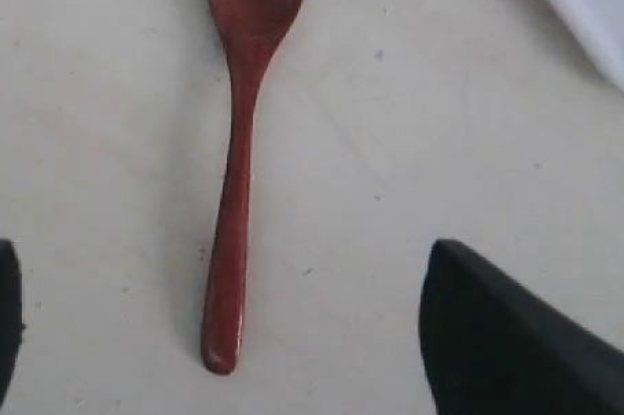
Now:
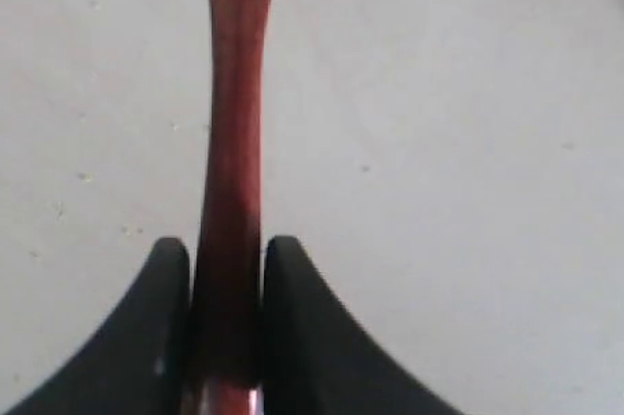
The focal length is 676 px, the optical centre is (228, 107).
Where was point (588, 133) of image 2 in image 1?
[546, 158]
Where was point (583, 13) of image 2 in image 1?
[519, 67]
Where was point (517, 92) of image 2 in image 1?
[481, 131]
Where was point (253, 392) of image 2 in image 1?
moved
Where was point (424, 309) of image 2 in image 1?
hidden
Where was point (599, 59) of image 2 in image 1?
[541, 100]
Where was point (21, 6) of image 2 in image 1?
[108, 102]
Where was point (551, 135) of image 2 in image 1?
[516, 161]
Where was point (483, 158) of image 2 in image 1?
[465, 184]
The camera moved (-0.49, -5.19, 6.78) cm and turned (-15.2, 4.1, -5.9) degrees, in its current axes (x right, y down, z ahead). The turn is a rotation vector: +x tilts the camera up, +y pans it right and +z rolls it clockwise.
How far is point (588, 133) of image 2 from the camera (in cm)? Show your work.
Same point in image 1: (546, 158)
Lens distortion: small
Corrected for the turn = (546, 158) rotated by (15.2, -4.1, 5.9) degrees = (494, 8)
Disparity in y = 8 − 133 = -125 px
Pixels from centre = 8 − 107 = -99 px
Depth = (focal length × move down − pixels from centre × move ahead) / disparity = (676 × (-5.19) − (-99) × 6.78) / (-125) = (-3508.44 − (-671.22)) / (-125) = -2837.22 / (-125) = 22.7 cm
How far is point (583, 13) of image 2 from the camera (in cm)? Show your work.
Same point in image 1: (519, 67)
Lens distortion: small
Corrected for the turn = (519, 67) rotated by (15.2, -4.1, 5.9) degrees = (487, -87)
Disparity in y = -87 − 13 = -100 px
Pixels from centre = -87 − 107 = -194 px
Depth = (focal length × move down − pixels from centre × move ahead) / disparity = (676 × (-5.19) − (-194) × 6.78) / (-100) = (-3508.44 − (-1315.32)) / (-100) = -2193.12 / (-100) = 21.9 cm
